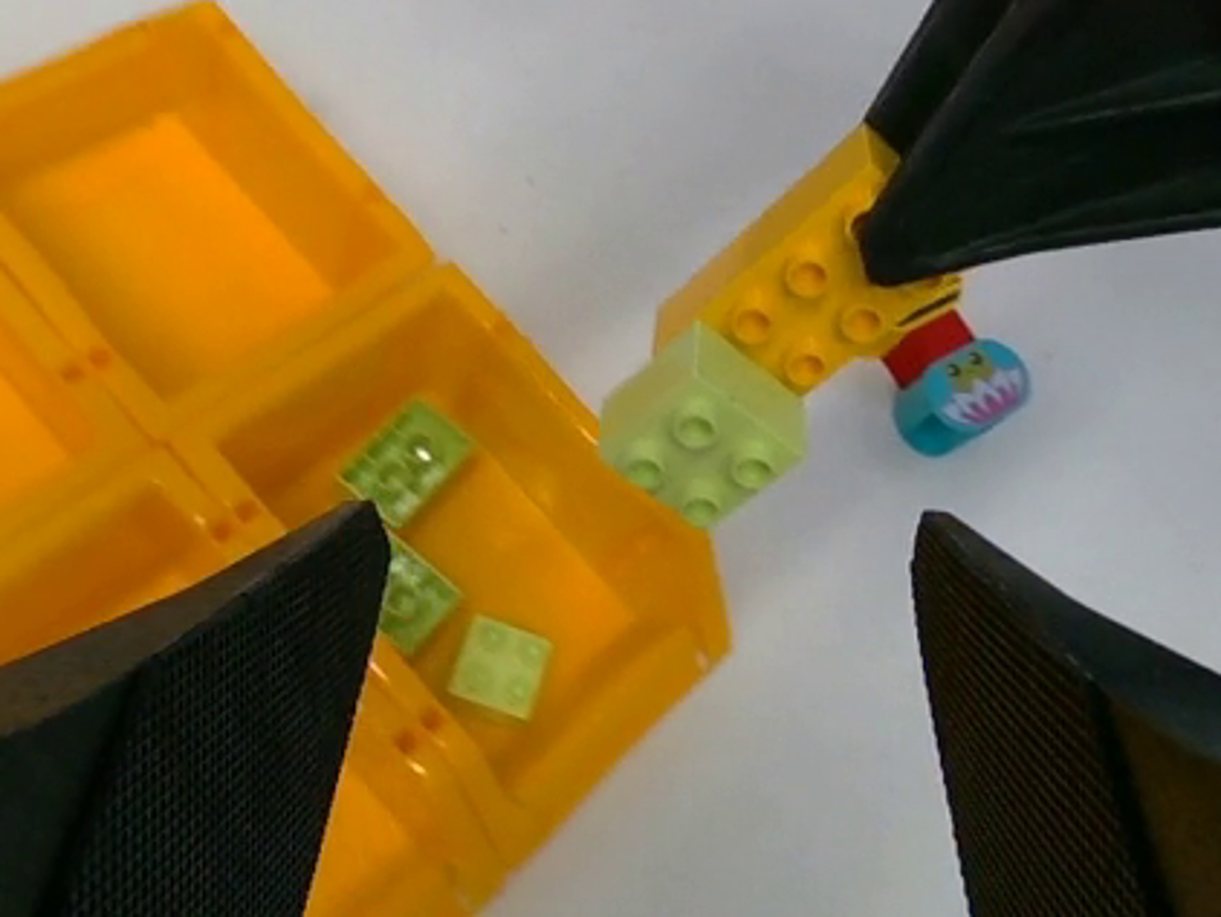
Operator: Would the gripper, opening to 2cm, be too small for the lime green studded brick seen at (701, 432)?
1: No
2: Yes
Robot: 2
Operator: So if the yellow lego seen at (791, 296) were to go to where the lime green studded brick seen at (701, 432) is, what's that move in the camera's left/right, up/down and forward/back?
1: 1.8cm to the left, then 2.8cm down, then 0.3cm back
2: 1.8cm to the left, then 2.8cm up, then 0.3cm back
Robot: 1
